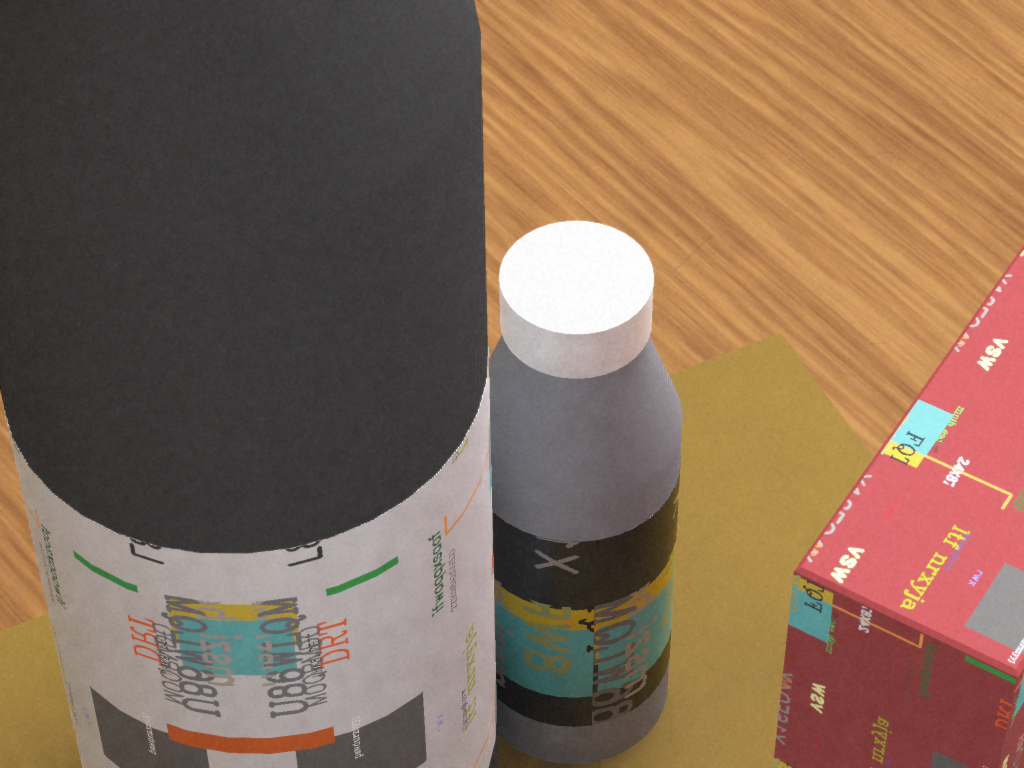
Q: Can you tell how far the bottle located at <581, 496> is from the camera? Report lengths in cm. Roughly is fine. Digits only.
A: 58
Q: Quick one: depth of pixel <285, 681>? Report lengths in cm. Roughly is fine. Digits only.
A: 52
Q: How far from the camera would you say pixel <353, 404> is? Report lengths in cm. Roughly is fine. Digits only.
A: 48
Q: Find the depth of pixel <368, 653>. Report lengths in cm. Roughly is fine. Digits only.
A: 53
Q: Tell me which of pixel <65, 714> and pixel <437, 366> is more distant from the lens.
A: pixel <65, 714>
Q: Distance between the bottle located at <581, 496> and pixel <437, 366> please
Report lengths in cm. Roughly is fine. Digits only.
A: 10
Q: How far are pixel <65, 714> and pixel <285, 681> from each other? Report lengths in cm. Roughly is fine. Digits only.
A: 15
